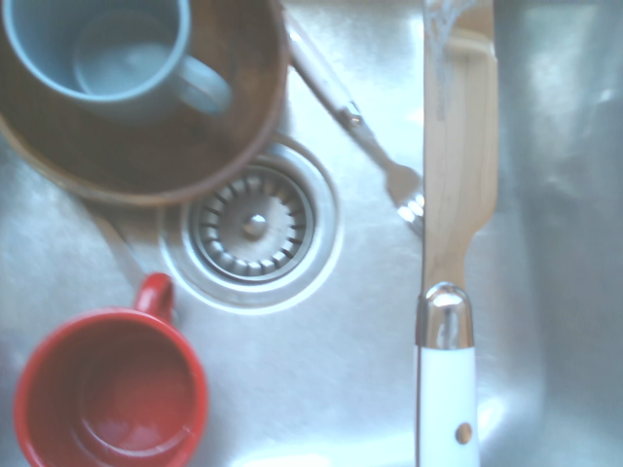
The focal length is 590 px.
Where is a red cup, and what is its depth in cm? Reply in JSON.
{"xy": [108, 394], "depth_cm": 36.0}
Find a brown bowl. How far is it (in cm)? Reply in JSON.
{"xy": [147, 146], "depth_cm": 37.6}
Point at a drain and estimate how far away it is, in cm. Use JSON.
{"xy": [254, 227], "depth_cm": 40.4}
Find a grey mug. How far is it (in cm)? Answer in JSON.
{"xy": [92, 50], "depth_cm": 36.6}
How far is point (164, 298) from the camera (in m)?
0.336
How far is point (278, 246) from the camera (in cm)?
40.0
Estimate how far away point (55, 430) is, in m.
0.315
